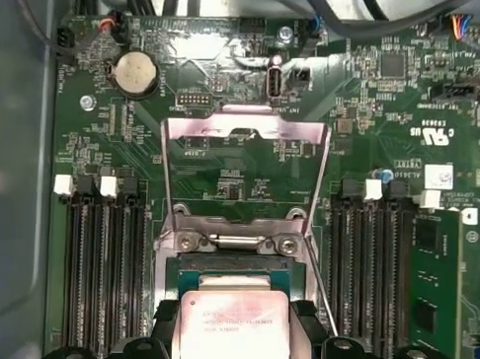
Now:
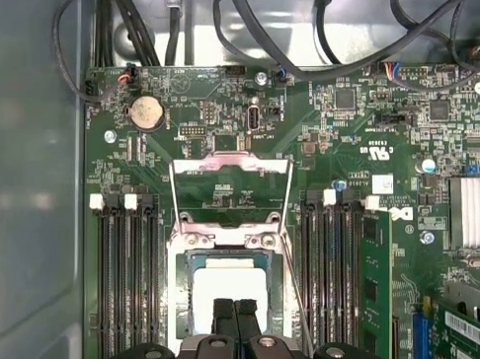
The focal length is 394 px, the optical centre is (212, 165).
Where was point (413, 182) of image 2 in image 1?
[479, 176]
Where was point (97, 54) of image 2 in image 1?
[78, 2]
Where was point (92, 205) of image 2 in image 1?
[58, 189]
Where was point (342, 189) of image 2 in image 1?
[389, 181]
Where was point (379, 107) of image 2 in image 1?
[437, 76]
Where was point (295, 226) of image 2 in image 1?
[323, 227]
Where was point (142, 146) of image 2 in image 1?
[129, 117]
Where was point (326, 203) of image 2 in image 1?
[368, 198]
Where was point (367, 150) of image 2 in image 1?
[420, 132]
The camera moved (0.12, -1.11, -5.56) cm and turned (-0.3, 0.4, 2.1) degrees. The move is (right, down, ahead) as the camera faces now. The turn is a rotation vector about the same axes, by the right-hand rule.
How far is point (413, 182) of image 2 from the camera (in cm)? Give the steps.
In image 1: (479, 176)
Lens distortion: small
Without the rotation = (479, 176) rotated by (0.3, -0.4, -2.1) degrees = (475, 164)
Disparity in x = 475 - 413 = 62 px
Pixels from centre = 475 - 212 = 263 px
Depth = (focal length × move right - pixels from centre × move ahead) / disparity = (394 × 0.12 - 263 × (-5.56)) / 62 = (47.28 - (-1462.28)) / 62 = 1509.56 / 62 = 24.3 cm
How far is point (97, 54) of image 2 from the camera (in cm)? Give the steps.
In image 1: (78, 2)
Lens distortion: small
Without the rotation = (78, 2) rotated by (0.3, -0.4, -2.1) degrees = (69, 4)
Disparity in y = 4 - 54 = -50 px
Pixels from centre = 4 - 165 = -161 px
Depth = (focal length × move down - pixels from centre × move ahead) / disparity = (394 × (-1.11) - (-161) × (-5.56)) / (-50) = (-437.34 - 895.16) / (-50) = -1332.5 / (-50) = 26.6 cm
